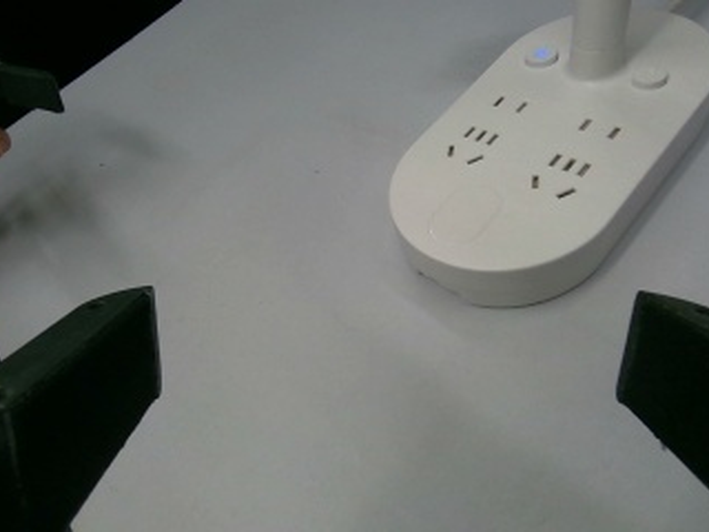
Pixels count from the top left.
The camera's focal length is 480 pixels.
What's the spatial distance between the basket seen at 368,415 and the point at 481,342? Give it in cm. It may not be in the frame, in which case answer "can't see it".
can't see it
In three-dimensional space, how far apart are the lit blue button seen at 541,54 and the point at 490,134? Give it in cm. It may not be in the frame, in which case answer "can't see it".
5.9 cm
